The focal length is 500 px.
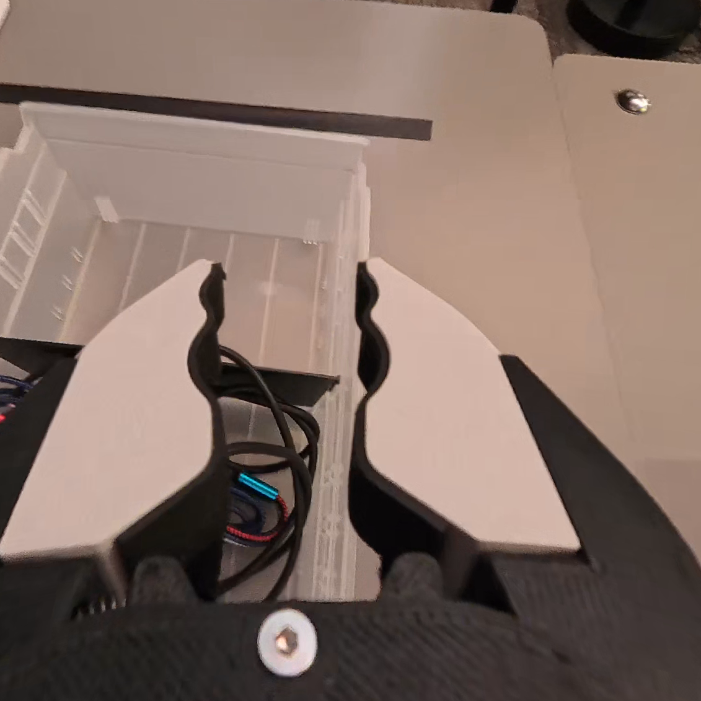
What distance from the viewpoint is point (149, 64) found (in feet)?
1.352

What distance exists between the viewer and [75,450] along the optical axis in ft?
0.240

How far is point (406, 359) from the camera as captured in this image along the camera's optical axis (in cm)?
9.6

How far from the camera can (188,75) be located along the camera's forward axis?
1.360ft

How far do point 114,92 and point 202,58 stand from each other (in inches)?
3.44

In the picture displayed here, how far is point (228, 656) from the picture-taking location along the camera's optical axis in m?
0.052

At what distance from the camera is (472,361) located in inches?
3.80

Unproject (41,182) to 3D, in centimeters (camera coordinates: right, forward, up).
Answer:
(-19.6, 28.4, 10.7)

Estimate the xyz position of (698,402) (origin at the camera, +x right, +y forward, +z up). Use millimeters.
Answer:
(258, 417, -34)

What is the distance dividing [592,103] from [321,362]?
1.335 feet

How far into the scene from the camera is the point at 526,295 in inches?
15.44

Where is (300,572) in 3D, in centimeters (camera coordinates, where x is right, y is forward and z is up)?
(-3.1, 30.1, -12.4)

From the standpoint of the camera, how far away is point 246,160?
303 millimetres

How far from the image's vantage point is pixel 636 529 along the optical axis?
0.238ft
